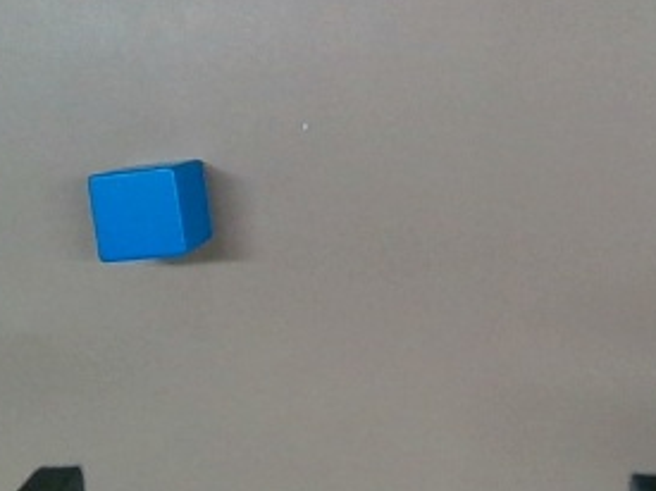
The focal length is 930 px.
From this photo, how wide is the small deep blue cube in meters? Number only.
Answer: 0.063
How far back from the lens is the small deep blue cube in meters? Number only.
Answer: 0.499
